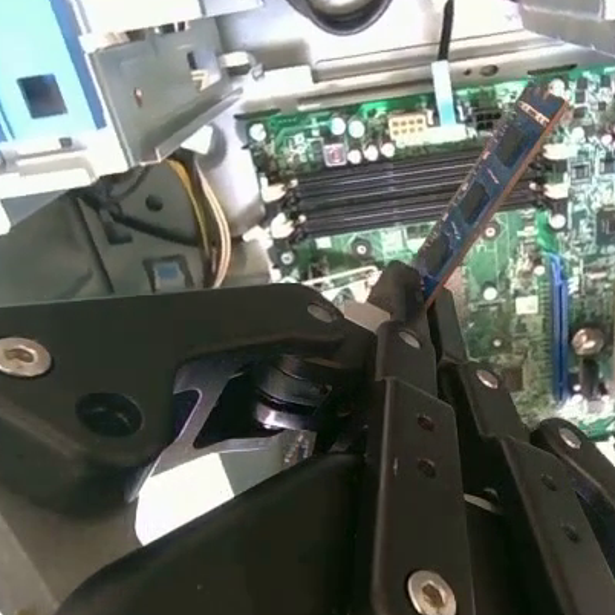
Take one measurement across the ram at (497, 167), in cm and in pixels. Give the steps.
Actual size ≈ 5.2 cm
Opposite edges: (419, 273), (551, 95)
Size in pixels = √((551 − 419)² + (273 − 95)²) = 222 px
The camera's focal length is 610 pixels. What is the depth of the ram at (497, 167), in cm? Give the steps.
Depth = focal length × actual size ÷ size in pixels = 610 × 5.2 ÷ 222 = 14.3 cm
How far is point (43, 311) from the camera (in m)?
0.077
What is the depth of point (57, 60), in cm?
15.9
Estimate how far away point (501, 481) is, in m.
0.091
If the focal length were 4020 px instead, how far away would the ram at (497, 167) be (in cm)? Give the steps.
Depth = focal length × actual size ÷ size in pixels = 4020 × 5.2 ÷ 222 = 94.2 cm
